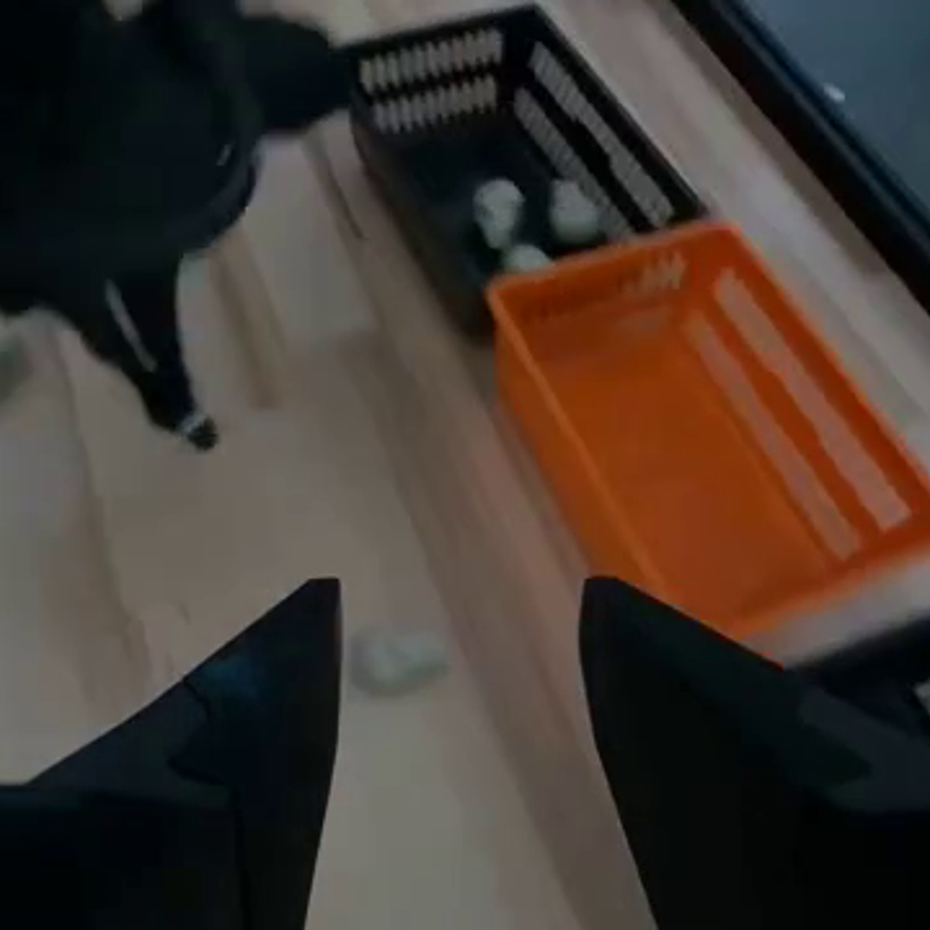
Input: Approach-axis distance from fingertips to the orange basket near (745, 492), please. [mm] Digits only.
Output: 225
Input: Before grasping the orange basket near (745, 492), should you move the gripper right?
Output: yes
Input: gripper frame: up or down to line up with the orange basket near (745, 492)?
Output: down
